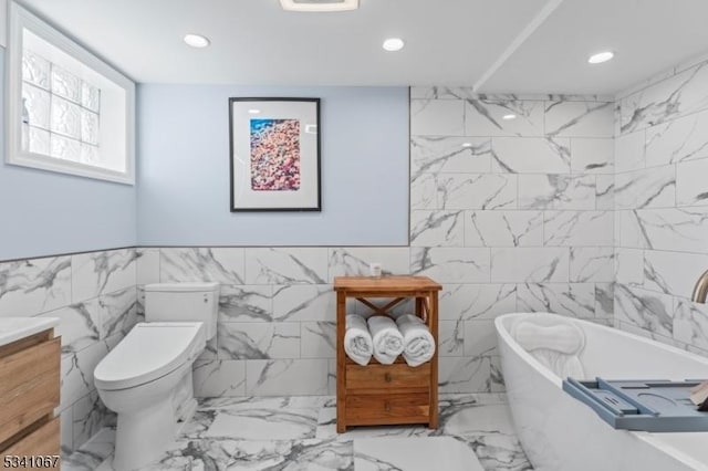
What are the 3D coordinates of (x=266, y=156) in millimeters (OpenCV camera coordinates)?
(-630, -567, 2719)

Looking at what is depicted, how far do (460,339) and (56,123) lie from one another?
2.90m

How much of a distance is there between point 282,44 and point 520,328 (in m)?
2.30

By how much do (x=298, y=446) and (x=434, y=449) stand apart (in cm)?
77

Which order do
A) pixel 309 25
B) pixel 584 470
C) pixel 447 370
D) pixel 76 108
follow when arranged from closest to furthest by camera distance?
pixel 584 470 < pixel 309 25 < pixel 76 108 < pixel 447 370

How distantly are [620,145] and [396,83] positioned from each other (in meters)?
1.68

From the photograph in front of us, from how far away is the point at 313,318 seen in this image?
2742 mm

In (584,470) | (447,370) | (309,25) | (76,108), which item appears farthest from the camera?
(447,370)

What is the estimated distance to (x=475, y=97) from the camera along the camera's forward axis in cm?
277

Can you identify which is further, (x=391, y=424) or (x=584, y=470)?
(x=391, y=424)

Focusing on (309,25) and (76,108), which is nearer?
(309,25)

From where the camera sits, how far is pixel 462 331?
2.77 meters

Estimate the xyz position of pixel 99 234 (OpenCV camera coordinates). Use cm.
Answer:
(-154, 0, 229)

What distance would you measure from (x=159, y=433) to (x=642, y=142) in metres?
3.47

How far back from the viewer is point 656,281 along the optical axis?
2.43m

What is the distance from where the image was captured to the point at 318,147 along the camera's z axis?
8.94 ft

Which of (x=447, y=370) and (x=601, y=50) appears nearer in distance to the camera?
(x=601, y=50)

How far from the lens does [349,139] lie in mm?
2750

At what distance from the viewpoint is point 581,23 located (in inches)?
71.1

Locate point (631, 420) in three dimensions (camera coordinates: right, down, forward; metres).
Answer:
(0.88, 0.59, 1.21)

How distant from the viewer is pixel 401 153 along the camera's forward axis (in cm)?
277

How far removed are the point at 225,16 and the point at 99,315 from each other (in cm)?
184

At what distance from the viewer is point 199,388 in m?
2.72
